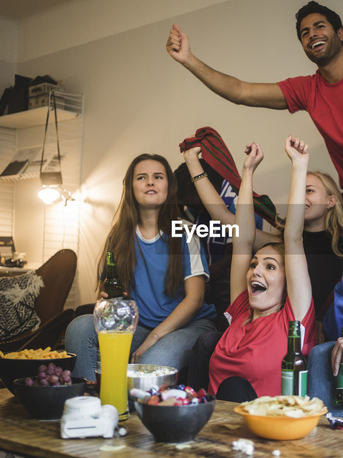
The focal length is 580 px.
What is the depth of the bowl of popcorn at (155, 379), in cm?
142.8
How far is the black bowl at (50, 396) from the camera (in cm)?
137.5
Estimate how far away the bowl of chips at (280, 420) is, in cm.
120.0
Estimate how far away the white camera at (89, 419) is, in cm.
121.0
